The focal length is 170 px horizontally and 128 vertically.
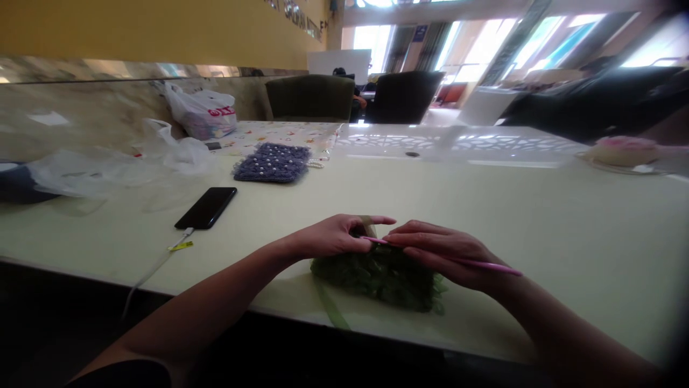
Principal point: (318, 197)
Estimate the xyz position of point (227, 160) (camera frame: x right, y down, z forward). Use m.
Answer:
(-0.353, -0.191, 0.650)

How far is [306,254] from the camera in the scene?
20.5 cm

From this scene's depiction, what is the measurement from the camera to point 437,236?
0.177m

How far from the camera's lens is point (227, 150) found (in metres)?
0.742

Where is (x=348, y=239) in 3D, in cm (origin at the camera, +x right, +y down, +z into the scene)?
(3.7, 6.8, 20.6)

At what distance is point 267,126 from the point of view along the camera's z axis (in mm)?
1099

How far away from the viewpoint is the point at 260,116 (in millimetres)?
1591

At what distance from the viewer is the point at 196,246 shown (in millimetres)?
335

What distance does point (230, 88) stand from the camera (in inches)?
43.48

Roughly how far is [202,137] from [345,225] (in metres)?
0.983

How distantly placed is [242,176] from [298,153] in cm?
22.9

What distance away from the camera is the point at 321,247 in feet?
0.656

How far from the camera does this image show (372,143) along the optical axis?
5.129 metres

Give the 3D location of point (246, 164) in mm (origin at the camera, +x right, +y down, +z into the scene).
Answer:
(-229, -137, 533)

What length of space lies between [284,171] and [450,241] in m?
0.431
